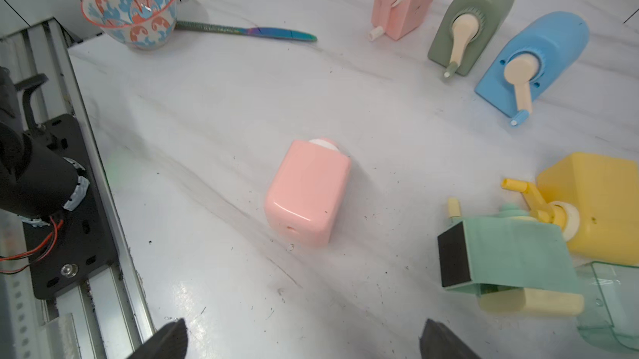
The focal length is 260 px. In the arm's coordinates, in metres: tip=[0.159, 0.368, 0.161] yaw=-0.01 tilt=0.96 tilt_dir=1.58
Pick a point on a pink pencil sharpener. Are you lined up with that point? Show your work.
Pink pencil sharpener: at (306, 190)
Spot straight below the gripper: (308, 339)
Gap right in the picture ≈ -0.003 m
Gap up in the picture ≈ 0.094 m
Picture right, in the arm's axes = (cos(yaw), sin(yaw)) = (cos(-0.01), sin(-0.01)) = (1.000, -0.010)
Picture up, in the arm's axes = (-sin(yaw), cos(yaw)) = (0.010, 1.000)
Move = gap right × picture right + gap up × picture up = -0.003 × (1.000, -0.010) + 0.094 × (0.010, 1.000) = (-0.002, 0.094) m
Goal = tip + move = (0.159, 0.368) + (-0.002, 0.094) = (0.157, 0.462) m
Distance to move = √((-0.002)² + 0.094²) = 0.094 m
Lined up (within 0.02 m)? 0.094 ≥ 0.02, so no
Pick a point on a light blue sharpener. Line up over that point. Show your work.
Light blue sharpener: at (535, 56)
Spot straight below the gripper: (308, 339)
Gap right in the picture ≈ 0.222 m
Gap up in the picture ≈ 0.229 m
Picture right, in the arm's axes = (cos(yaw), sin(yaw)) = (cos(-0.01), sin(-0.01)) = (1.000, -0.010)
Picture up, in the arm's axes = (-sin(yaw), cos(yaw)) = (0.010, 1.000)
Move = gap right × picture right + gap up × picture up = 0.222 × (1.000, -0.010) + 0.229 × (0.010, 1.000) = (0.224, 0.227) m
Goal = tip + move = (0.159, 0.368) + (0.224, 0.227) = (0.383, 0.595) m
Distance to move = √(0.224² + 0.227²) = 0.319 m
Already lined up (within 0.02 m)? 0.319 ≥ 0.02, so no
